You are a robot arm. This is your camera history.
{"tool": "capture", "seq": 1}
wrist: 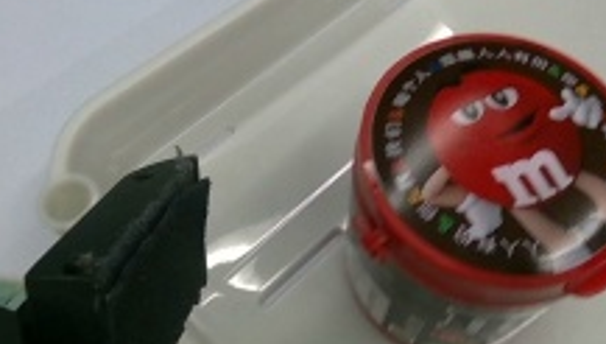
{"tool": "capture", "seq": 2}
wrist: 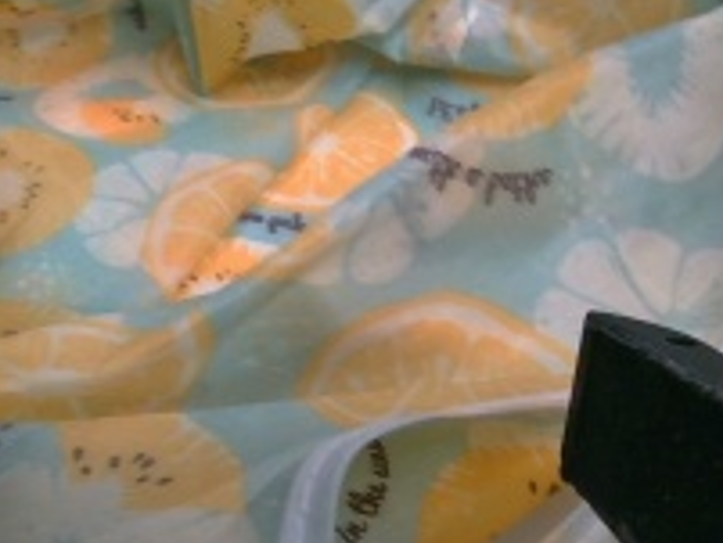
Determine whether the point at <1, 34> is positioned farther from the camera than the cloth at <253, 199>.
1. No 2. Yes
2
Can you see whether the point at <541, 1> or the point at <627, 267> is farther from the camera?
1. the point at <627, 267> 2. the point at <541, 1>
2
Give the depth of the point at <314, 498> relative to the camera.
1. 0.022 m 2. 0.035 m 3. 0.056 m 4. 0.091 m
4
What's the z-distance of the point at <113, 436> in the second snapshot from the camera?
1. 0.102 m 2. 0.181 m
1
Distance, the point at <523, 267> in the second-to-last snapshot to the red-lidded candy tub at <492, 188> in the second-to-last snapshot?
0.017 m
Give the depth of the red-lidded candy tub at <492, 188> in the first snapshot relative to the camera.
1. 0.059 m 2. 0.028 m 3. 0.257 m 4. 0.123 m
4
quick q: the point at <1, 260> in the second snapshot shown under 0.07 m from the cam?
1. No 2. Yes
1
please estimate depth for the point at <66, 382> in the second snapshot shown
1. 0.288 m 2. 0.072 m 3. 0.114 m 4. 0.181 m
3
